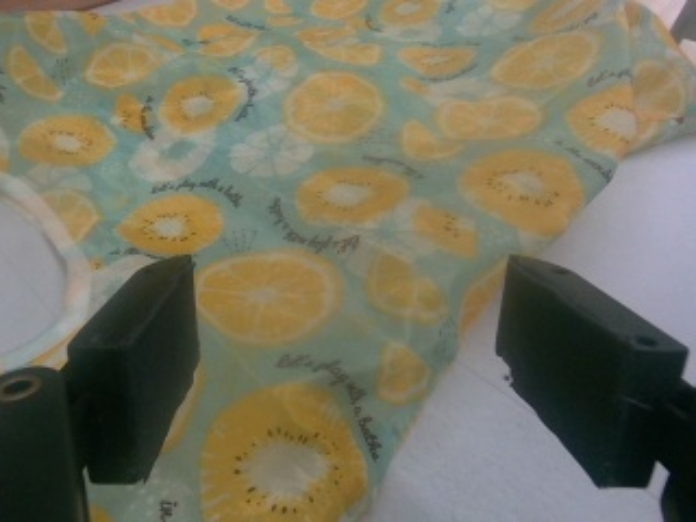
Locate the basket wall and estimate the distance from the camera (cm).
no basket wall visible
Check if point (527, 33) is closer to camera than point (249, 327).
no
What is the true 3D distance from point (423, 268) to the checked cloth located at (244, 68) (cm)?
not in frame
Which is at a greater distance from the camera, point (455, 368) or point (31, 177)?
point (31, 177)
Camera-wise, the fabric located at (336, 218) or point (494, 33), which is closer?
fabric located at (336, 218)
